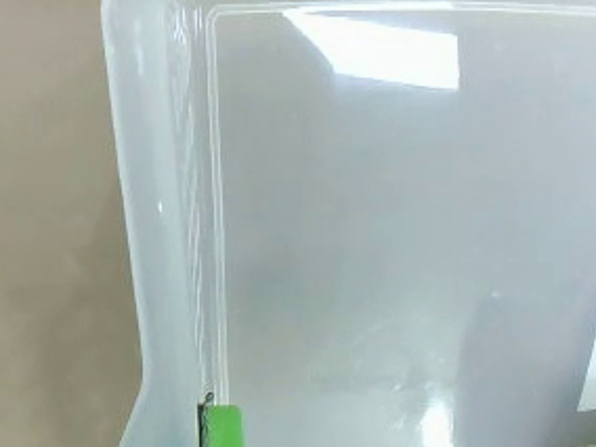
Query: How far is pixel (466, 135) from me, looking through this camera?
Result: 175 millimeters
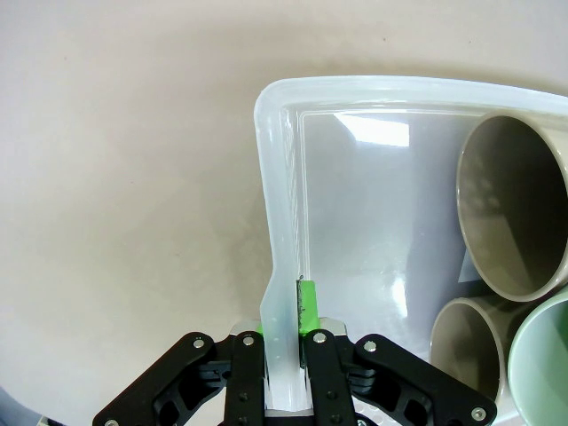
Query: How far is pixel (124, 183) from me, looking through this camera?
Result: 175 millimeters
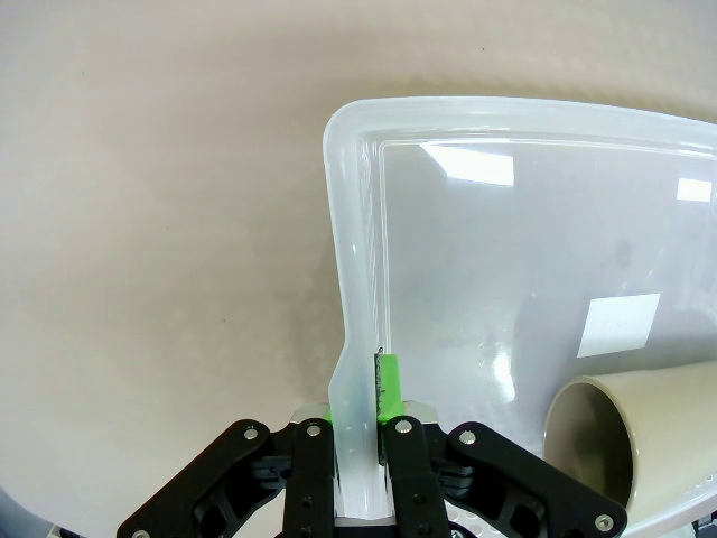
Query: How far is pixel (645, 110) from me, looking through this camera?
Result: 144 millimeters
